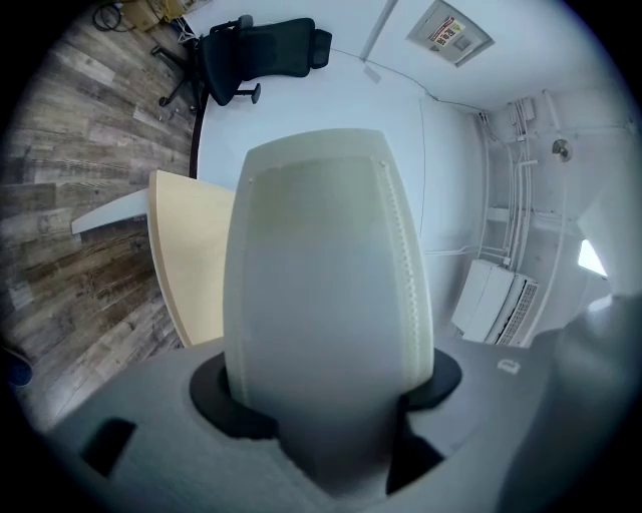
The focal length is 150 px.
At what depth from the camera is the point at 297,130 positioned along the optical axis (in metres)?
1.042

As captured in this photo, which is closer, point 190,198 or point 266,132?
point 190,198

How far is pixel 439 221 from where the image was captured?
54.83 inches

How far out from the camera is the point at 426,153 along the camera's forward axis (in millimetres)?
1201

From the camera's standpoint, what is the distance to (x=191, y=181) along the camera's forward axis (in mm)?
259

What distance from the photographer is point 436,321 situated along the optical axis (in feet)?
5.780

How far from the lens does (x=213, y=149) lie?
3.122 ft

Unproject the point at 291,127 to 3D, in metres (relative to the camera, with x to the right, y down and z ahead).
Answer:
(-0.280, -1.052, 1.030)

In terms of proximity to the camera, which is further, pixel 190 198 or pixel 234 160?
pixel 234 160

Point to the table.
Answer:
(186, 266)

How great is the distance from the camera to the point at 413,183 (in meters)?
1.272

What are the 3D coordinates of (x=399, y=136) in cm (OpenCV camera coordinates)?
(71.0, -112.0, 114.5)

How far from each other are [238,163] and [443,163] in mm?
2001

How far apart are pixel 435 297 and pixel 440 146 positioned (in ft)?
5.816

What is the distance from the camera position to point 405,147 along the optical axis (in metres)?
1.177

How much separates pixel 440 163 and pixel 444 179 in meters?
0.177

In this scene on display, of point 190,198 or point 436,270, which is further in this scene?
point 436,270

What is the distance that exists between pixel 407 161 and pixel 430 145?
1.281 feet
